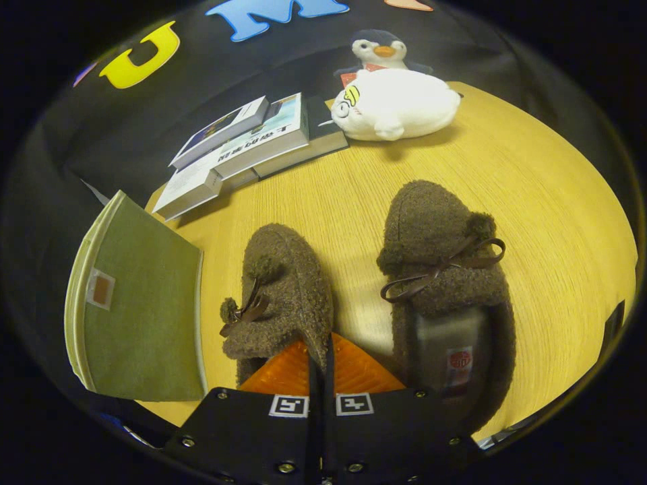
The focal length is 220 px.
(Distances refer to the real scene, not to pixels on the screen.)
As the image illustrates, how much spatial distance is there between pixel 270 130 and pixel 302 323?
0.327 meters

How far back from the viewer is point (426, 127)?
9.40 inches

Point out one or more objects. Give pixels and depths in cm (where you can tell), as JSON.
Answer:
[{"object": "white seal", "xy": [393, 104], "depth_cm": 22.4}, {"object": "penguin", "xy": [381, 50]}]

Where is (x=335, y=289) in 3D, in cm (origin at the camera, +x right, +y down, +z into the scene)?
(1.2, 5.3, 21.4)

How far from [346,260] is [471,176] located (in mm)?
197

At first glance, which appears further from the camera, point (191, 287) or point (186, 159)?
point (186, 159)

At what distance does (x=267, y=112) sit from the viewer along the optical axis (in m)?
0.378

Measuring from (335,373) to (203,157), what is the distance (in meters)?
0.444

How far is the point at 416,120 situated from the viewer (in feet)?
0.758

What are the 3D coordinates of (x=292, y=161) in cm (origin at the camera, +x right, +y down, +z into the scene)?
(-4.9, -14.9, 33.0)

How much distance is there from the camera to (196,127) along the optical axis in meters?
0.537

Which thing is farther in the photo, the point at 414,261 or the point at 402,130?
the point at 402,130

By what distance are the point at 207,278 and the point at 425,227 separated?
0.290 metres

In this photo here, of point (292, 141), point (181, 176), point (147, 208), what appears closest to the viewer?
point (292, 141)

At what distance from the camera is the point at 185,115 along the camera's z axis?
1.591 feet

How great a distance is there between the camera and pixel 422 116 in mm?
225

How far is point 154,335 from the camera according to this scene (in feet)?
0.551

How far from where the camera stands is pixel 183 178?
0.345 meters
